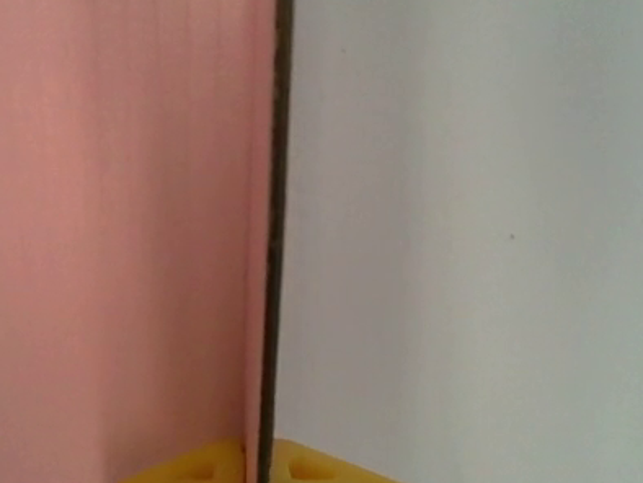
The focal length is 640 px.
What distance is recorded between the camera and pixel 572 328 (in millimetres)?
343

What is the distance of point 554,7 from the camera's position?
1.064 feet

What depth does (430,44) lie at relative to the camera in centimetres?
27.2

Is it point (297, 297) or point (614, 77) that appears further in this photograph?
point (614, 77)

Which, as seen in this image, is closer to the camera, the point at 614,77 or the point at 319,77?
the point at 319,77

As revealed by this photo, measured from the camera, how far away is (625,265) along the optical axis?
0.373 metres

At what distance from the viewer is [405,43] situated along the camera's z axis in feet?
0.862

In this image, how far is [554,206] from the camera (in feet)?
1.083

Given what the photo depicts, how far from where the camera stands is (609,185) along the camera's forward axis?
36.1 cm

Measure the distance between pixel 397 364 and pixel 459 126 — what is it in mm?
106

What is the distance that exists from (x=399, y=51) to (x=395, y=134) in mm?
34

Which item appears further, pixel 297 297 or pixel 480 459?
pixel 480 459

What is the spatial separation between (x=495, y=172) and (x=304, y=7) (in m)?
0.122

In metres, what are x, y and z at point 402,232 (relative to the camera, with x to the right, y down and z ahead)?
(0.032, -0.004, 0.266)

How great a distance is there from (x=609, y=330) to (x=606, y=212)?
0.210 ft

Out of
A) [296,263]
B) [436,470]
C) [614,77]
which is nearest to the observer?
[296,263]

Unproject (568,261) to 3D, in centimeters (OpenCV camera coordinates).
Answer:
(12.4, 1.0, 34.0)

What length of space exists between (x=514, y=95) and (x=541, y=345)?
122 mm

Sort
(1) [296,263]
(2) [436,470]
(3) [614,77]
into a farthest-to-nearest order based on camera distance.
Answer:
(3) [614,77]
(2) [436,470]
(1) [296,263]

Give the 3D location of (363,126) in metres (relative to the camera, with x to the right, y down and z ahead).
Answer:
(0.016, -0.045, 0.250)

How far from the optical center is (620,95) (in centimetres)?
36.4

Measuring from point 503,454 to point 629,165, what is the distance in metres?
0.175

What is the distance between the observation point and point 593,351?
1.170 ft
